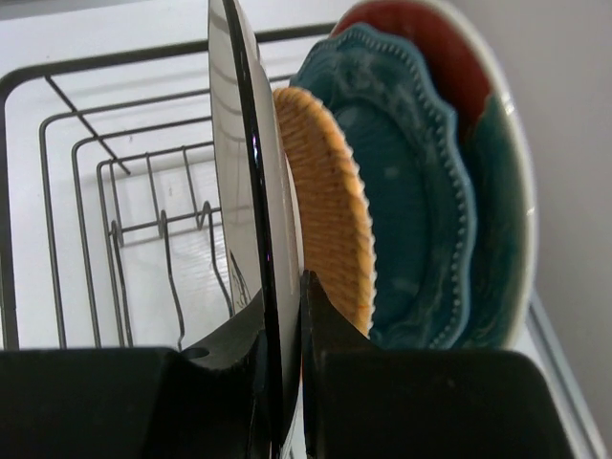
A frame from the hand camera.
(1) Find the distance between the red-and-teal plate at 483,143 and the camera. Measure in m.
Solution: 0.131m
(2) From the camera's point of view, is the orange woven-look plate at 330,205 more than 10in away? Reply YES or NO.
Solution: NO
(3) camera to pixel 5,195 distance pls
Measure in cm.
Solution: 20.9cm
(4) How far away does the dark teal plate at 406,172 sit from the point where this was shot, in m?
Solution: 0.176m
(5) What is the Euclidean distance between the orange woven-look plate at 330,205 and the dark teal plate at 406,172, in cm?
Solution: 3.9cm
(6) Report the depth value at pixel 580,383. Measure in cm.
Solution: 34.4cm
